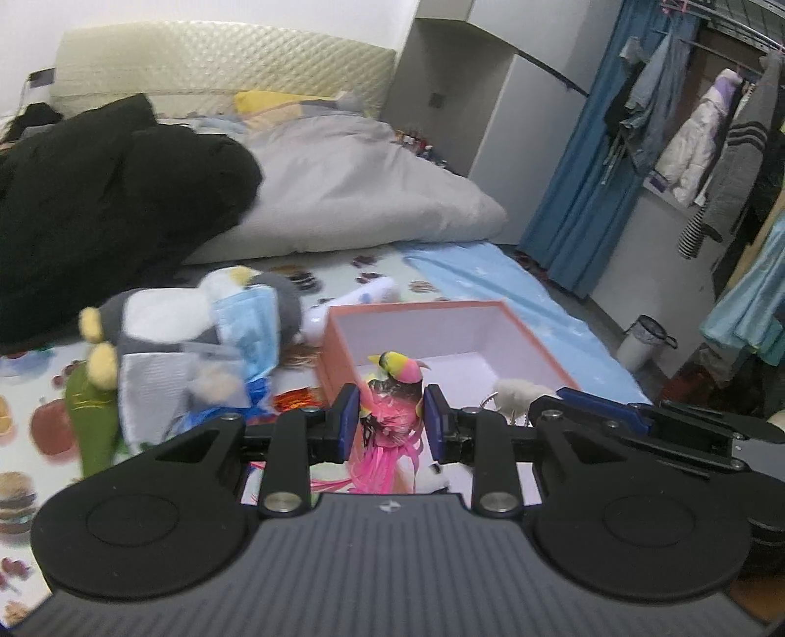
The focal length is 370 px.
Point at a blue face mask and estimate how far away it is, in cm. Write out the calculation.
Position in the image: (246, 315)
Edges: (242, 290), (259, 378)
Size in the image = √((259 - 242)² + (378 - 290)²) = 90 px
True size ≈ 11.3 cm
Distance = focal length × true size / size in the image = 370 × 11.3 / 90 = 46.5 cm
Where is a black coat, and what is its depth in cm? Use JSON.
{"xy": [113, 195], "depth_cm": 43.9}
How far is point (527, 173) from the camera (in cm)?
208.6
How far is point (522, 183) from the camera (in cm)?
213.0
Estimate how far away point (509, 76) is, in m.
1.55
